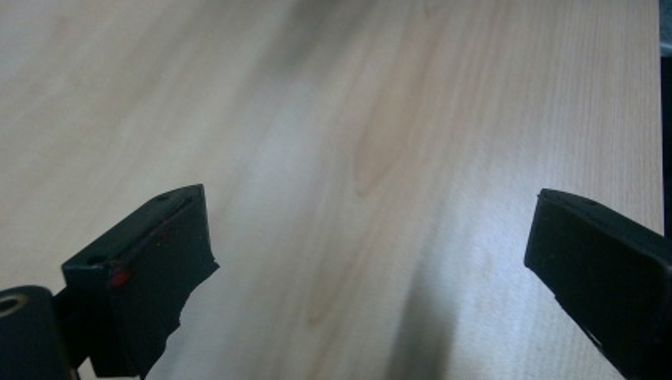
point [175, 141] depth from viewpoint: 175 mm
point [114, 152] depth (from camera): 173 mm
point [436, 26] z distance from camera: 204 mm
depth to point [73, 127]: 182 mm
